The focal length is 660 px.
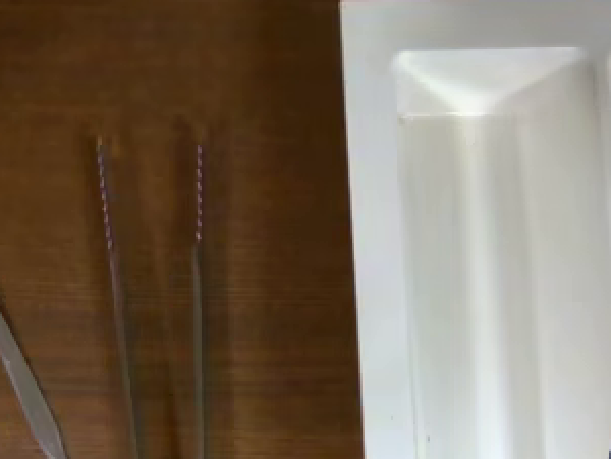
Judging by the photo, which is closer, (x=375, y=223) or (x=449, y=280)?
(x=375, y=223)

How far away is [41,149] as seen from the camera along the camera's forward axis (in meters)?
0.276

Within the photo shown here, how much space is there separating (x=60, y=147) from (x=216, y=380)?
117 millimetres

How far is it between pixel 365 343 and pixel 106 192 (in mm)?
127

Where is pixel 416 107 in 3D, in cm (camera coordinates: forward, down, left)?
(27.2, -5.0, -4.6)

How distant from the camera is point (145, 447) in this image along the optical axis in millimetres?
264

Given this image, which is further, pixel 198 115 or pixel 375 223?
pixel 198 115

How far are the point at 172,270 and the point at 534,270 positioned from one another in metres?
0.149

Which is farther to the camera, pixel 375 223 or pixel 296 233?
pixel 296 233

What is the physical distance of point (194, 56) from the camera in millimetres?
283

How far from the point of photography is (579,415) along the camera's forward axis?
0.826 ft

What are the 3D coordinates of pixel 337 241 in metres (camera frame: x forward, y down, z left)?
(0.275, 0.005, -0.013)

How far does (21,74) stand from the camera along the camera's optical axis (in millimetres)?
279

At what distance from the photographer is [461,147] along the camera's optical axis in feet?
0.919

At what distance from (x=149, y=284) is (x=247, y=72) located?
3.87 inches

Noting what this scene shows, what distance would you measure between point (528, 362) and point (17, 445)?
208mm

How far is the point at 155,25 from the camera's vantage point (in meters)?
0.284

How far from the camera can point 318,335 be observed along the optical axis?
0.889 ft

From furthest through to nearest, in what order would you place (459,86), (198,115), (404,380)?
1. (198,115)
2. (459,86)
3. (404,380)

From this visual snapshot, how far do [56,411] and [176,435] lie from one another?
4.9 centimetres

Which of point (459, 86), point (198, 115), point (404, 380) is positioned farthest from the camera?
point (198, 115)

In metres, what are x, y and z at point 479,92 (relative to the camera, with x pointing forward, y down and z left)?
(0.261, -0.054, -0.069)

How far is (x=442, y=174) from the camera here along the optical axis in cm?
27.9
